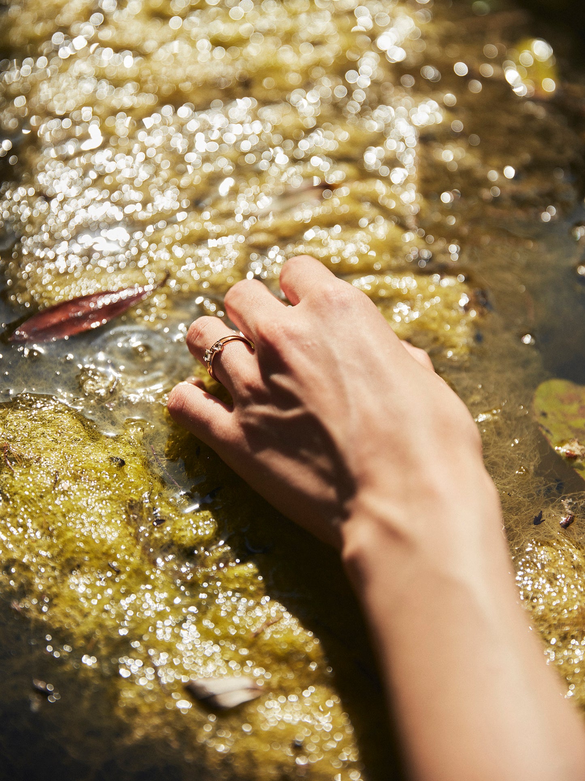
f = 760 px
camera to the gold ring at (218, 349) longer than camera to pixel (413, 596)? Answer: Yes
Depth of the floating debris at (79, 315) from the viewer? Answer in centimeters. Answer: 34.7
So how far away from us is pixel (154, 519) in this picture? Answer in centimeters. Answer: 29.6
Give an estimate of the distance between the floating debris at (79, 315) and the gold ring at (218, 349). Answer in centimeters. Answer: 8.5
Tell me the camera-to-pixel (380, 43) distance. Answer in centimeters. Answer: 48.6
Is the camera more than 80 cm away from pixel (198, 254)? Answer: No
